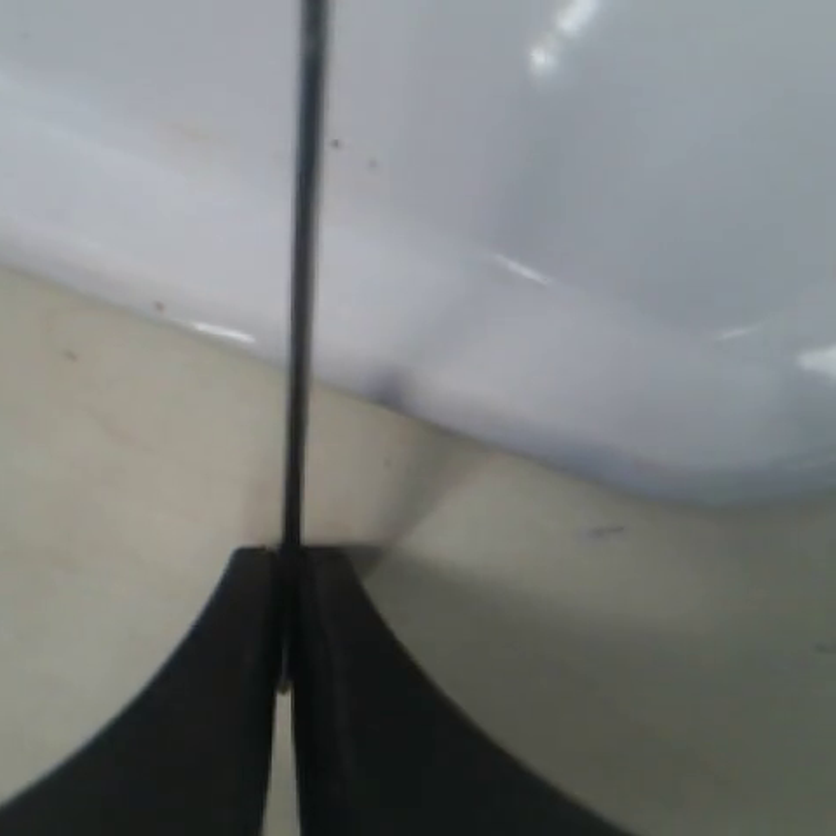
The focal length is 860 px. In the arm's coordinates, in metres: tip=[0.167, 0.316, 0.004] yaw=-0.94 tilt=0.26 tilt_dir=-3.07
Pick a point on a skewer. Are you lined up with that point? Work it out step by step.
Skewer: pixel (300, 262)
Going straight down, the gripper lands at: (295, 579)
Offset right in the picture: about -0.001 m
Offset up in the picture: about 0.051 m
Picture right, in the arm's axes = (cos(yaw), sin(yaw)) = (cos(-0.94), sin(-0.94)) = (0.590, -0.808)
Picture up, in the arm's axes = (-sin(yaw), cos(yaw)) = (0.808, 0.590)
Move = offset right * picture right + offset up * picture up = -0.001 * (0.590, -0.808) + 0.051 * (0.808, 0.590) = (0.041, 0.031) m
New position = tip + move = (0.167, 0.316) + (0.041, 0.031) = (0.208, 0.347) m
Distance to move = sqrt(0.041^2 + 0.031^2) = 0.051 m
Lined up (within 0.02 m)? 0.051 >= 0.02, so no
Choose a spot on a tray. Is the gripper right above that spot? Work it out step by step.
Tray: pixel (575, 209)
Going straight down, the gripper lands at: (295, 579)
Offset right in the picture: about 0.028 m
Offset up in the picture: about 0.059 m
Picture right, in the arm's axes = (cos(yaw), sin(yaw)) = (cos(-0.94), sin(-0.94)) = (0.590, -0.808)
Picture up, in the arm's axes = (-sin(yaw), cos(yaw)) = (0.808, 0.590)
Move = offset right * picture right + offset up * picture up = 0.028 * (0.590, -0.808) + 0.059 * (0.808, 0.590) = (0.064, 0.012) m
New position = tip + move = (0.167, 0.316) + (0.064, 0.012) = (0.231, 0.328) m
Distance to move = sqrt(0.064^2 + 0.012^2) = 0.065 m
Lined up (within 0.02 m)? 0.065 >= 0.02, so no
